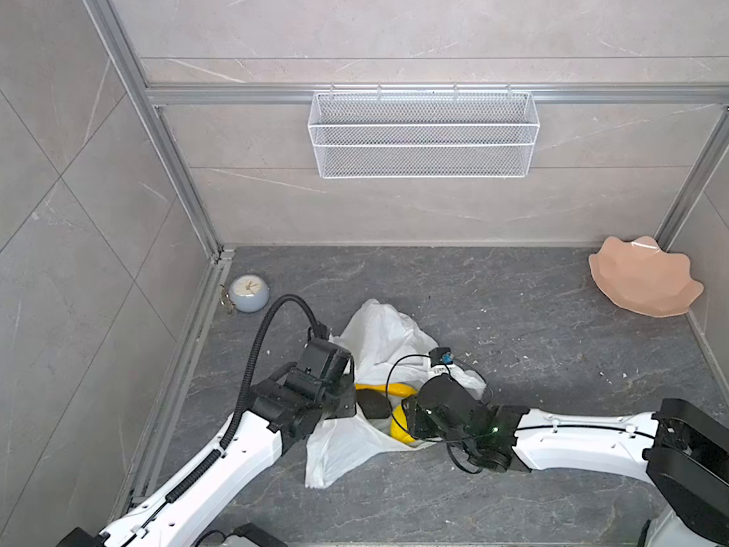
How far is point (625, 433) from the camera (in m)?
0.504
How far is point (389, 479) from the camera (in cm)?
85.8
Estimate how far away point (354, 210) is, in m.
1.190
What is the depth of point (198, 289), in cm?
120.9
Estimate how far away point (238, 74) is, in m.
0.912
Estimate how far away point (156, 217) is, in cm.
103.9
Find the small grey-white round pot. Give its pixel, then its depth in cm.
(246, 292), 108.1 cm
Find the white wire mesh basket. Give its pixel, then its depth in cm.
(501, 140), 89.6 cm
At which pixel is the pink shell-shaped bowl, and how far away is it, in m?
(646, 279), 1.141 m
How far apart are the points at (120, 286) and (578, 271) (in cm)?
101.2
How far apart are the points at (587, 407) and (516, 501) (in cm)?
24.7
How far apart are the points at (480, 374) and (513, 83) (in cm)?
59.2
